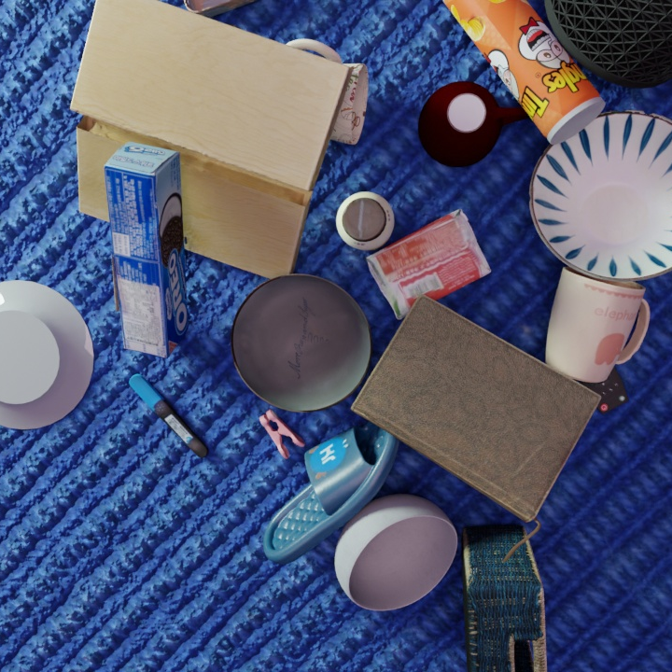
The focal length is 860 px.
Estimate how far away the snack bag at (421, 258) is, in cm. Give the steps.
Endpoints: (379, 289), (476, 239)
Actual size ≈ 11.7 cm
Apparent size = sqrt((476 - 379)^2 + (289 - 239)^2) = 109 px
Distance from the camera = focal length * actual size / apparent size = 860 * 11.7 / 109 = 92.3 cm
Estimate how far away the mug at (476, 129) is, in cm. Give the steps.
Endpoints: (427, 153), (492, 94)
Actual size ≈ 8.9 cm
Apparent size = sqrt((492 - 427)^2 + (153 - 94)^2) = 88 px
Distance from the camera = focal length * actual size / apparent size = 860 * 8.9 / 88 = 87.0 cm
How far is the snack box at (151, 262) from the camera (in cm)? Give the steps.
Endpoints: (140, 144), (152, 355)
Actual size ≈ 21.6 cm
Apparent size = sqrt((152 - 140)^2 + (355 - 144)^2) = 211 px
Distance from the camera = focal length * actual size / apparent size = 860 * 21.6 / 211 = 88.0 cm
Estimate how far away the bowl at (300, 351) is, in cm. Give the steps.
Endpoints: (230, 343), (371, 343)
Actual size ≈ 15.3 cm
Apparent size = 371 - 230 = 141 px
Distance from the camera = focal length * actual size / apparent size = 860 * 15.3 / 141 = 93.3 cm
